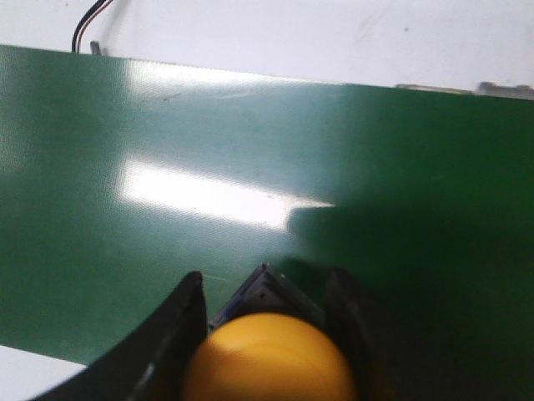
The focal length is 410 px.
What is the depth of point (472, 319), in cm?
17.2
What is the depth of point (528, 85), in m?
0.24
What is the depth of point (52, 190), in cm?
20.4
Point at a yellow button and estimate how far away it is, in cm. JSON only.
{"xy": [264, 357], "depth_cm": 8.6}
